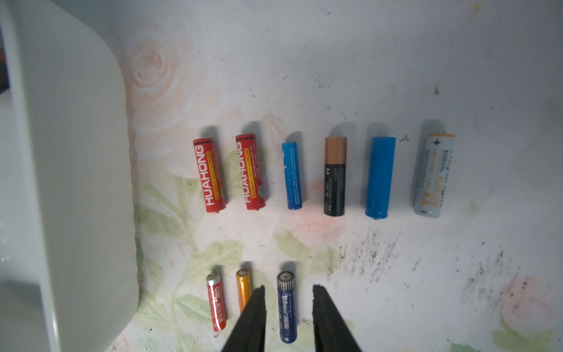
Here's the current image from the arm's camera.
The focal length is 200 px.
(1) How far ahead, along the approach direction, is the dark blue battery near 382,143 from the gripper fingers (millimetres)?
Solution: 56 mm.
(2) Give the vertical distance between the gripper's pointing direction and the dark blue battery near 382,143 in the hand-mounted camera view. Use millimetres.
Solution: Up 52 mm.
(3) How far must the jaws travel forward to reach the level of the orange battery near 243,274 (millimetres)?
Solution: 41 mm.
(4) Compute the distance between the fingertips and the navy battery near 286,279. Use millimetres.
Solution: 54 mm.
(5) How far is it, along the gripper's heading, from the fingertips to the red battery near 249,164 (millimetres)?
Solution: 58 mm.
(6) Relative to the gripper's current aim, how far over and up or down is the red battery near 249,164 (millimetres)?
Solution: Left 23 mm, then up 38 mm.
